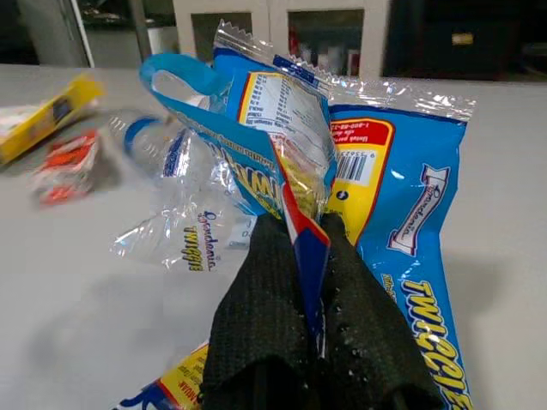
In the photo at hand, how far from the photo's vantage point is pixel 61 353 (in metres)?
0.163

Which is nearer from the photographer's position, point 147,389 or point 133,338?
point 147,389

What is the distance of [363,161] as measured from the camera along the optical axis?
122 millimetres

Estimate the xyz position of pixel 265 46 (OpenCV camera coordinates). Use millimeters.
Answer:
(-3, -62, 134)

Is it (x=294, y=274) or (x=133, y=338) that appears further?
(x=133, y=338)

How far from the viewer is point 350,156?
12.4 centimetres

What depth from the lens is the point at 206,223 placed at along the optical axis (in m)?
0.122

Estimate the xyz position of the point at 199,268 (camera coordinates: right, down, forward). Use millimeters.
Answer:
(-28, 24, 131)

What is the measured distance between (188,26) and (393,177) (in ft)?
4.305

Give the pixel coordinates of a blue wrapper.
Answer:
(282, 111)

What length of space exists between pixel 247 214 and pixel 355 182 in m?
0.039

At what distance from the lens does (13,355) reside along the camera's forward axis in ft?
0.536

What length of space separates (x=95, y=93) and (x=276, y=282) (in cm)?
50.0

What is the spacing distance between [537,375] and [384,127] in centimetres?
12.0

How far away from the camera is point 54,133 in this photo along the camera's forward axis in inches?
16.83

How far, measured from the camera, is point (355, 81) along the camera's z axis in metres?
0.139

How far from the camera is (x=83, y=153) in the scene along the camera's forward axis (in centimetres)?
31.3

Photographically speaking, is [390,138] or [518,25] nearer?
[390,138]
